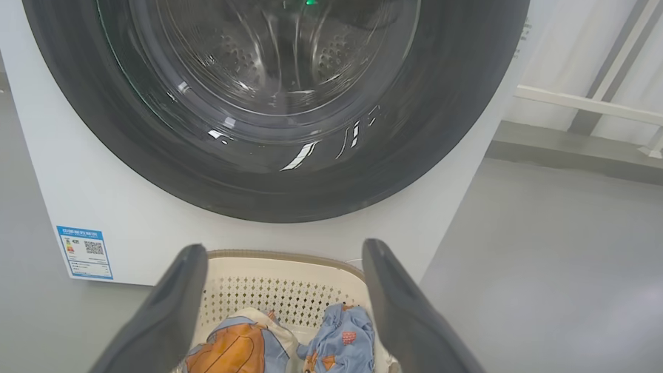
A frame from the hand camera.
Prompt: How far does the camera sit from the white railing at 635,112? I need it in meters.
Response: Its depth is about 1.570 meters.

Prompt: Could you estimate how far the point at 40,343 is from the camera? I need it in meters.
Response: Somewhere near 0.480 meters.

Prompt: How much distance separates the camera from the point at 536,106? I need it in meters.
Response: I'd say 1.663 meters.

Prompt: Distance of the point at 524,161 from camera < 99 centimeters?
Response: No

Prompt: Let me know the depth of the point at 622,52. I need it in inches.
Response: Estimated at 57.4 inches.

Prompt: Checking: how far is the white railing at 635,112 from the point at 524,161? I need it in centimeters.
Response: My estimate is 52.3 centimeters.

